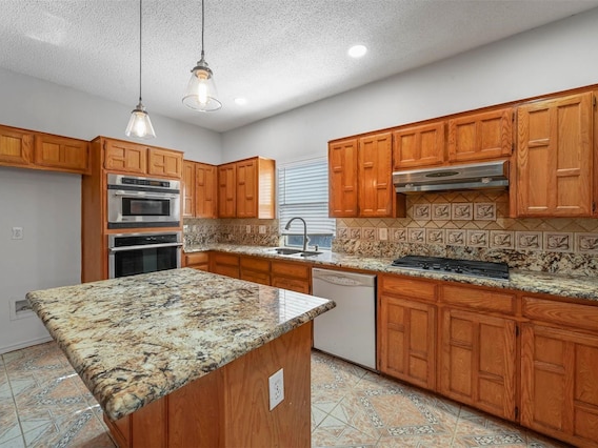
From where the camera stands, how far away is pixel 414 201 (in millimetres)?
2843

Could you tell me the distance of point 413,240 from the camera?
2.86 m

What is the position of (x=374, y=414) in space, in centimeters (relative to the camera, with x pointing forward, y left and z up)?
(202, -51, -131)

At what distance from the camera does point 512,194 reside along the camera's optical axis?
84.6 inches

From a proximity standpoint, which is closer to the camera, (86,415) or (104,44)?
(86,415)

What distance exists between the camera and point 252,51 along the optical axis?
2508 mm

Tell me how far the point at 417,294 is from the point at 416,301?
0.17 ft

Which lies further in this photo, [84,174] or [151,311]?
[84,174]

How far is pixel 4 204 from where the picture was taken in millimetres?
2714

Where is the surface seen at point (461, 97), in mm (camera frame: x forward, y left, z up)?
(2645, -1434, 1124)

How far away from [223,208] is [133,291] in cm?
294

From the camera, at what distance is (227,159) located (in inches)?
185

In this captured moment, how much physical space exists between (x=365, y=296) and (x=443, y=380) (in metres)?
0.78

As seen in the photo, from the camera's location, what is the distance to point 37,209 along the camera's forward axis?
2.91 m

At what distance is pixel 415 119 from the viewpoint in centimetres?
288

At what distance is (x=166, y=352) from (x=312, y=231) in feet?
9.79

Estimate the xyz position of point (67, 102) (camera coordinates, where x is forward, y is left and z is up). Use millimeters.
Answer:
(3090, 2565, 1347)

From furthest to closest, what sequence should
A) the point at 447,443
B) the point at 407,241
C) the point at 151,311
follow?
the point at 407,241 > the point at 447,443 > the point at 151,311

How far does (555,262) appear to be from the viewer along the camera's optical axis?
222 cm

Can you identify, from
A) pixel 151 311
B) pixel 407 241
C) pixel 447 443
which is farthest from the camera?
pixel 407 241

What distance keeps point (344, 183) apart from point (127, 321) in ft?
7.71

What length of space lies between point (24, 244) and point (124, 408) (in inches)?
132

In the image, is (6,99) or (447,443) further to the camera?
(6,99)
